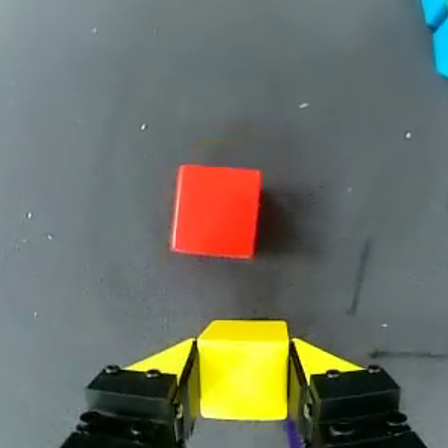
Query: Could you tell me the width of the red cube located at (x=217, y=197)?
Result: 2.9cm
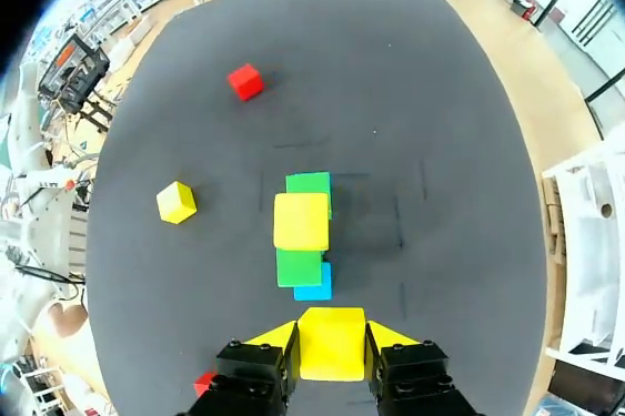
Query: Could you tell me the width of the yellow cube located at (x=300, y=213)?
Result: 2.9cm
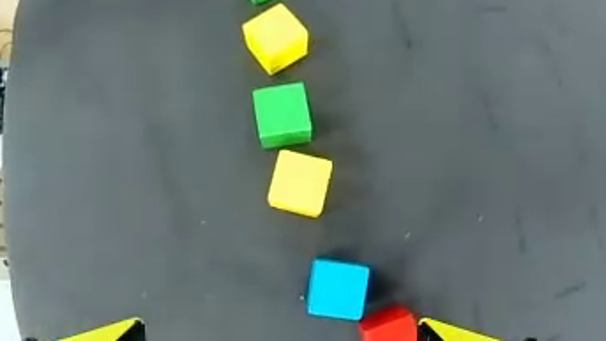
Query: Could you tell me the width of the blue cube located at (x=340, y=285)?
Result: 3.1cm
